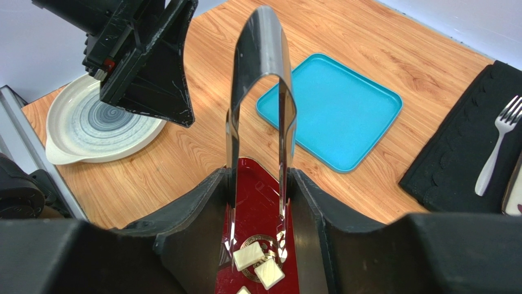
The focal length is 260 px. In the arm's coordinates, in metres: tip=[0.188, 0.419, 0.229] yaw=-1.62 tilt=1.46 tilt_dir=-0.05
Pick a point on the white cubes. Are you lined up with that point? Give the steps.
White cubes: pixel (246, 257)
Spot straight below the gripper: (258, 249)
Error right in the picture ≈ -0.014 m
Error up in the picture ≈ -0.011 m
Picture right, in the arm's axes = (cos(yaw), sin(yaw)) = (cos(-1.62), sin(-1.62)) = (-0.049, -0.999)
Picture up, in the arm's axes = (-sin(yaw), cos(yaw)) = (0.999, -0.049)
Move = error right × picture right + error up × picture up = -0.014 × (-0.049, -0.999) + (-0.011) × (0.999, -0.049) = (-0.010, 0.015) m
New position = tip + move = (0.188, 0.419) + (-0.010, 0.015) = (0.178, 0.434) m
Distance to move = √((-0.010)² + 0.015²) = 0.018 m
Lined up (within 0.02 m)? 0.018 < 0.02, so yes
